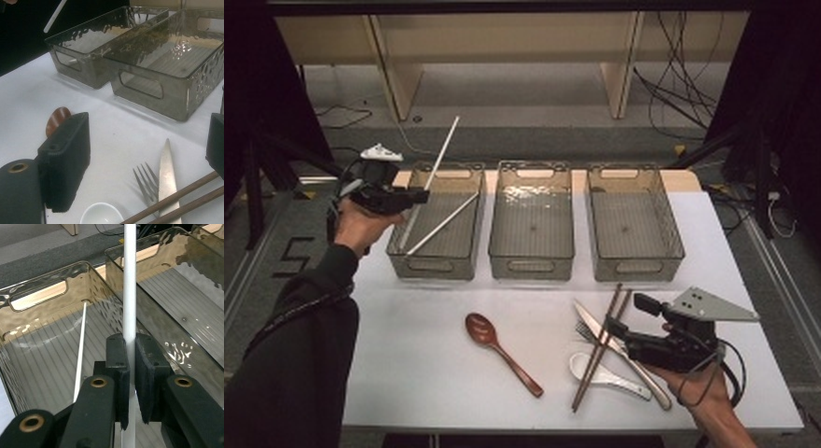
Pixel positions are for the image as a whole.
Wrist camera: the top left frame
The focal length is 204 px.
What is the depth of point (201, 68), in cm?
26.7
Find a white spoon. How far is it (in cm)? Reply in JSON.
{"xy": [101, 214], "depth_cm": 19.8}
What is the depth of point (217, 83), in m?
0.344
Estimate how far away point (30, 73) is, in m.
0.499
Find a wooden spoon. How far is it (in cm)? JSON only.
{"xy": [56, 118], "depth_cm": 31.9}
